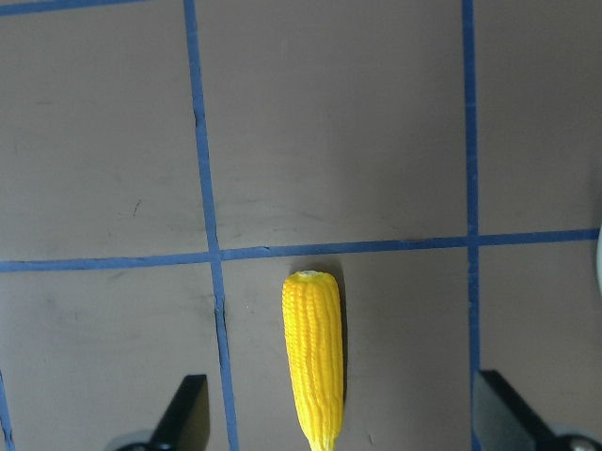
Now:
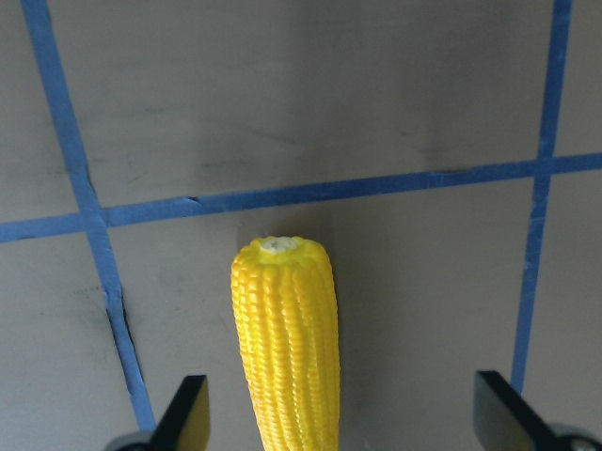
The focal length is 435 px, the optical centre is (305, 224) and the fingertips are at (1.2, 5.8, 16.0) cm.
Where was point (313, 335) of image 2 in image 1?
[323, 323]
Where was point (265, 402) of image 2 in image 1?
[296, 366]
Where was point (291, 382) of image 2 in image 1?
[310, 352]
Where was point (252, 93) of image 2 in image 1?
[301, 194]
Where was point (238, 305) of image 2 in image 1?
[284, 304]
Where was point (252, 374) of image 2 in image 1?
[290, 347]
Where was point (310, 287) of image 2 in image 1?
[323, 294]
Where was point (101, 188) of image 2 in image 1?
[221, 239]
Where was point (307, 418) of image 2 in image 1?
[319, 379]
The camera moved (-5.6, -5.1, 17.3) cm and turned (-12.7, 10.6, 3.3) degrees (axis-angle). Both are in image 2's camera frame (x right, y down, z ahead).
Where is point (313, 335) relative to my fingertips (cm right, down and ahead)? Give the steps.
Same point in image 1: (323, 323)
Lens distortion: small
Corrected for the turn = (323, 323) rotated by (12.7, -10.6, -3.3) degrees = (245, 226)
Shift in y = 226 - 335 = -109 px
Pixels from centre = 226 - 224 = 2 px
Depth = (focal length · move down - pixels from centre · move ahead) / shift = (435 · (-5.1) - 2 · 17.3) / (-109) = (-2218.5 - 34.6) / (-109) = -2253.1 / (-109) = 20.7 cm
Right of the camera = (x - centre x) · depth / focal length = (313 - 305) · 20.7 / 435 = 0.4 cm
Down from the camera = (y - centre y) · depth / focal length = (335 - 224) · 20.7 / 435 = 5.3 cm
From the fingertips = (right, down, depth) - fingertips = (0.4, 5.3, 20.7) - (1.2, 5.8, 16.0) = (-0.8, -0.5, 4.7) cm
Would closing now pinch that exact spot? no
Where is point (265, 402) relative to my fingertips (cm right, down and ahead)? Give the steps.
Same point in image 1: (296, 366)
Lens distortion: small
Corrected for the turn = (296, 366) rotated by (12.7, -10.6, -3.3) degrees = (222, 269)
Shift in y = 269 - 402 = -133 px
Pixels from centre = 269 - 224 = 45 px
Depth = (focal length · move down - pixels from centre · move ahead) / shift = (435 · (-5.1) - 45 · 17.3) / (-133) = (-2218.5 - 778.5) / (-133) = -2997 / (-133) = 22.5 cm
Right of the camera = (x - centre x) · depth / focal length = (265 - 305) · 22.5 / 435 = -2.1 cm
Down from the camera = (y - centre y) · depth / focal length = (402 - 224) · 22.5 / 435 = 9.2 cm
From the fingertips = (right, down, depth) - fingertips = (-2.1, 9.2, 22.5) - (1.2, 5.8, 16.0) = (-3.3, 3.4, 6.5) cm
Would closing now pinch that exact spot? no
